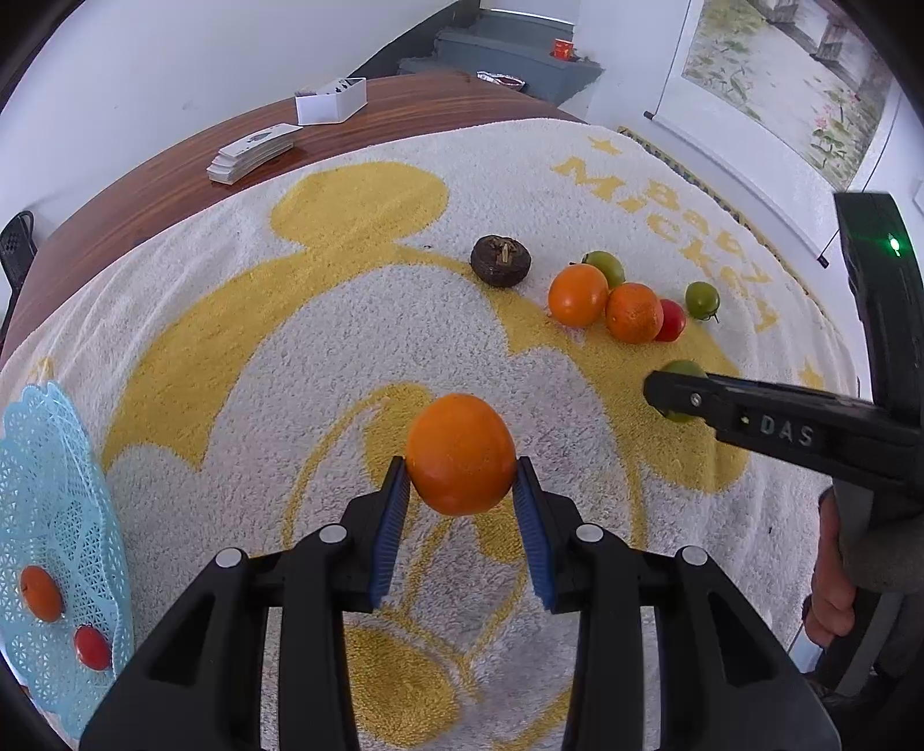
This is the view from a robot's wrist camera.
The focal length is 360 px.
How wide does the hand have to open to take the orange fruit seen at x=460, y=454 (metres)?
The orange fruit seen at x=460, y=454: about 0.035 m.

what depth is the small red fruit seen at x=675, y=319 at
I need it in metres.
0.201 m from the camera.

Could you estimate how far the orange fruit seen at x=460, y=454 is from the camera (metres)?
It's about 0.106 m away.

